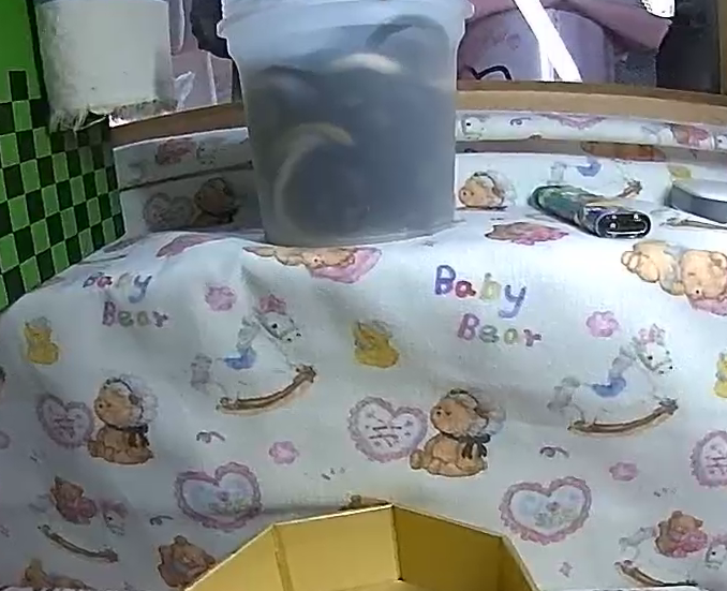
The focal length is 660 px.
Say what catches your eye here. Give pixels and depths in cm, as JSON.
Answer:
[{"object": "plastic tub", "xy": [351, 99], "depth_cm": 22.6}]

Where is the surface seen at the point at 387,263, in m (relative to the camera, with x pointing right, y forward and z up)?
(0.008, 0.220, 0.011)

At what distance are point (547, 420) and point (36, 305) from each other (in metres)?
0.199

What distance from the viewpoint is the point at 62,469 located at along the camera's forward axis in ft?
0.831

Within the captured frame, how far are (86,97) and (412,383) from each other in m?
0.177

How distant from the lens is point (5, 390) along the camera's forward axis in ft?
0.805

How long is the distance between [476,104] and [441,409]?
0.186 metres

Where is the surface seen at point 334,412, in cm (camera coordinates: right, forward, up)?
(-1.1, 23.9, -4.3)

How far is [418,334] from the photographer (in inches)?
8.74

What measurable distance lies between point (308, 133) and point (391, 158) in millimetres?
31

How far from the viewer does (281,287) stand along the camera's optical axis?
22.6 cm

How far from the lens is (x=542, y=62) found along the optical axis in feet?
1.278

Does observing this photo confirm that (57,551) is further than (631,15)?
No

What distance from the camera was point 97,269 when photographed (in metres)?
0.254

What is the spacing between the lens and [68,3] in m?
0.232

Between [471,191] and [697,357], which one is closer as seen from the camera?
[697,357]

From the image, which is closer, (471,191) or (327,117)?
(327,117)

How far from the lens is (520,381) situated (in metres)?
0.222
